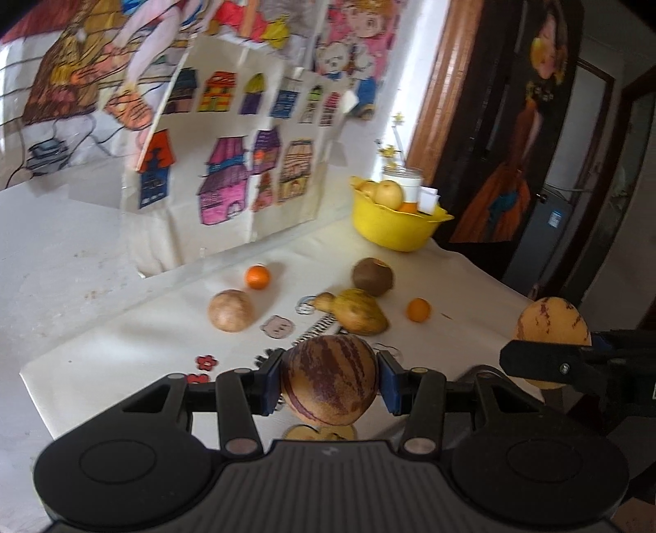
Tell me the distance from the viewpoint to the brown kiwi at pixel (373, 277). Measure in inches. 17.0 in
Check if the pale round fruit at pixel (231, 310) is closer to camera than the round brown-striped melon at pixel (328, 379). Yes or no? no
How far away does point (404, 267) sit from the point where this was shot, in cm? 55.2 cm
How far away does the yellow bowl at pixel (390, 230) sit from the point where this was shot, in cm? 55.1 cm
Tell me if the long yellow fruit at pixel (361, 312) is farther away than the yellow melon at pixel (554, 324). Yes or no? yes
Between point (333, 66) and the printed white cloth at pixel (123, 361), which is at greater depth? point (333, 66)
